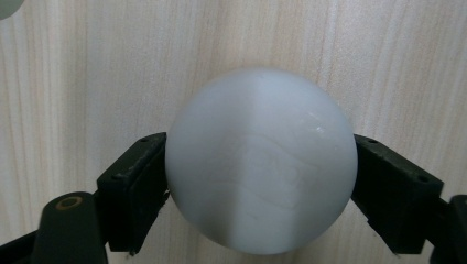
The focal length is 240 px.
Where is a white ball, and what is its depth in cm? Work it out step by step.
Pixel: (261, 151)
Endpoints: (193, 99), (331, 224)
Span in the image = √((331 - 193)² + (224 - 99)²) = 186 px
Real span ≈ 5.6 cm
Distance from the camera = focal length · real span / span in the image = 240 · 5.6 / 186 = 7.2 cm
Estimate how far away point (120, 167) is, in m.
0.070
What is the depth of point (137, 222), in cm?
6.9
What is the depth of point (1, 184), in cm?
12.0
